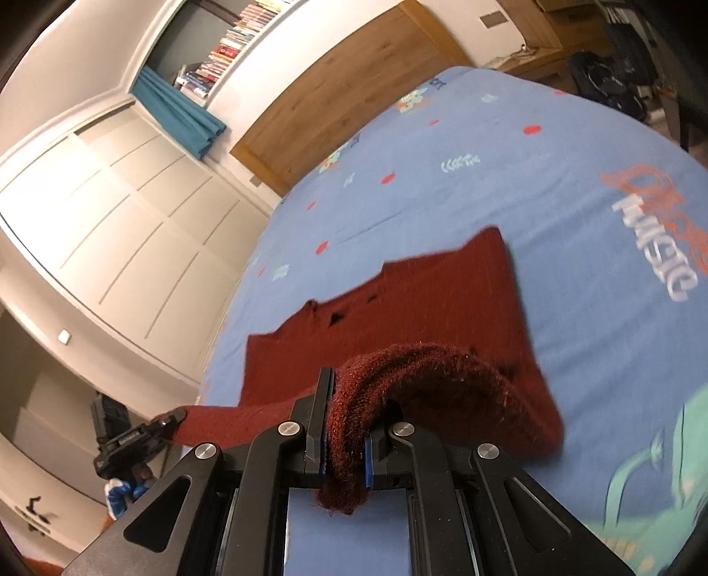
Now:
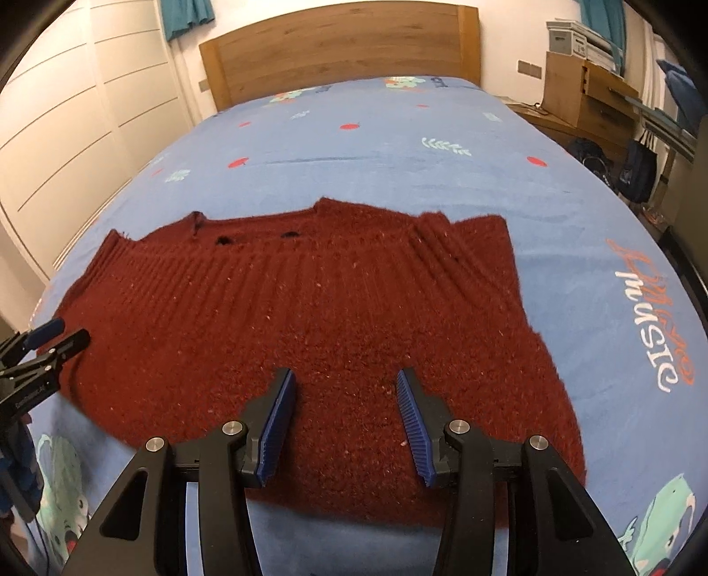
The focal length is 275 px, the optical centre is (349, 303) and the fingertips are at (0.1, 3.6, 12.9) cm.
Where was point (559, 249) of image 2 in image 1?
[556, 217]
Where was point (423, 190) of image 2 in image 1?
[450, 219]
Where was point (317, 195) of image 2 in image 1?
[381, 260]
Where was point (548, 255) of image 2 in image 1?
[546, 230]
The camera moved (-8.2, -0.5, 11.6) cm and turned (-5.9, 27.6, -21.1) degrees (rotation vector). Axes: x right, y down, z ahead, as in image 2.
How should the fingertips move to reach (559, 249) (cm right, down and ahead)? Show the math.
In image 1: (556, 217)
Lens distortion: large, but it mostly cancels out here
With the camera's turn undone = (556, 217) rotated by (5.9, -27.6, 21.1) degrees = (416, 251)
Disparity in x = 416 - 559 = -143 px
Pixels from centre = 416 - 349 = 67 px
Depth = (focal length * move right - pixels from centre * move ahead) / disparity = (275 * (-8.2) - 67 * 11.6) / (-143) = (-2255 - 777.2) / (-143) = -3032.2 / (-143) = 21.2 cm
Right of the camera ≈ 21.3 cm
Down from the camera ≈ -5.4 cm
Offset = (right, down, depth) - fingertips = (21.3, -5.4, 21.2) - (0.1, 3.6, 12.9) = (21.2, -9.0, 8.3) cm
Between the fingers? no
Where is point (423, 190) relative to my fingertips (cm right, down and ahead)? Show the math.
In image 1: (450, 219)
Lens distortion: too large to triangulate
Estimated depth ≈ 30.0 cm
Right of the camera ≈ 8.9 cm
Down from the camera ≈ -13.4 cm
Offset = (right, down, depth) - fingertips = (8.9, -13.4, 30.0) - (0.1, 3.6, 12.9) = (8.8, -17.0, 17.1) cm
Between the fingers? no
